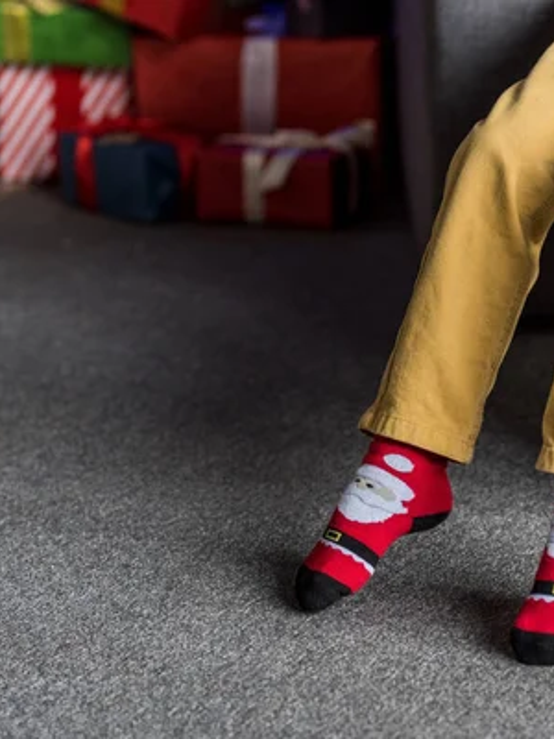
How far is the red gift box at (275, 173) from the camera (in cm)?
239.8
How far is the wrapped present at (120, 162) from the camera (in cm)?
243.2
